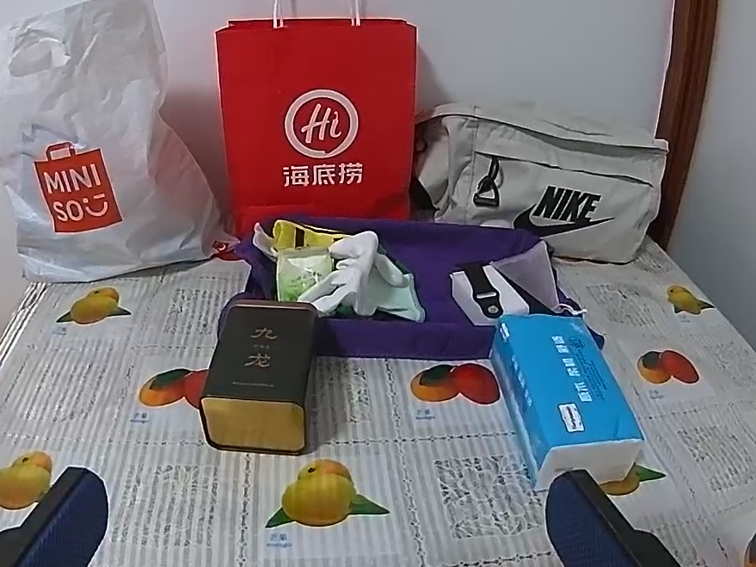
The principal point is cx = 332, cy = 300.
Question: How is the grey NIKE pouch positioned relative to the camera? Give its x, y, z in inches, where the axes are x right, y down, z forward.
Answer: (10.6, -6.5, 23.8)

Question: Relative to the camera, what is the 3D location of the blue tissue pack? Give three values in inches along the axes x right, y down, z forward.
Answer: (7.2, 2.3, 14.8)

